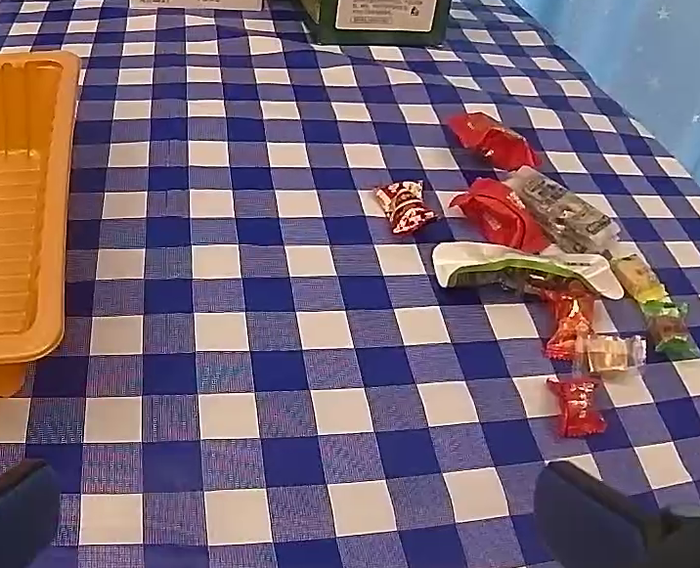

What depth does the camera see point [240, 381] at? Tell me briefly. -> Looks like 36.5cm.
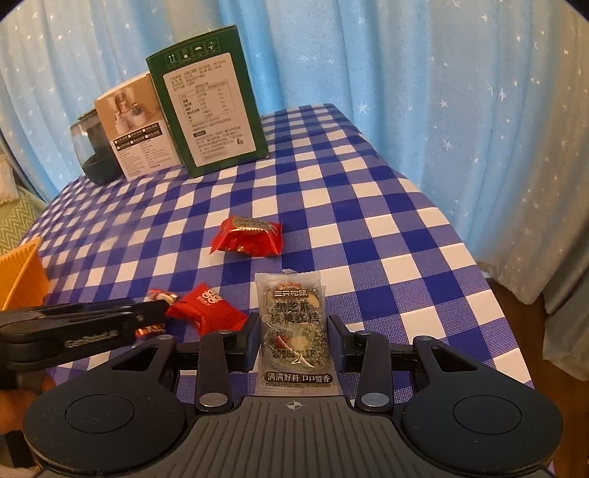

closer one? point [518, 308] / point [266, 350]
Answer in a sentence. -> The closer one is point [266, 350].
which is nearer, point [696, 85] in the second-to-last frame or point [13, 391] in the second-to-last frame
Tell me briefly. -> Closer: point [13, 391] in the second-to-last frame
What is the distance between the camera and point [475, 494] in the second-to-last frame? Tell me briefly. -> Estimated at 33.8cm.
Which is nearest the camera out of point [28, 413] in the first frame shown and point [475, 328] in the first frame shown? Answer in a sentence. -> It's point [28, 413] in the first frame shown.
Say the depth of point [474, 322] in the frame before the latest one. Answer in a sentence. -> It's roughly 42.1cm from the lens.
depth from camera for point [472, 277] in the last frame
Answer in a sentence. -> Its depth is about 19.4cm.
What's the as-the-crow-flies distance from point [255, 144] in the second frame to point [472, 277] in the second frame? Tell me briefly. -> About 32.4cm, straight-line.
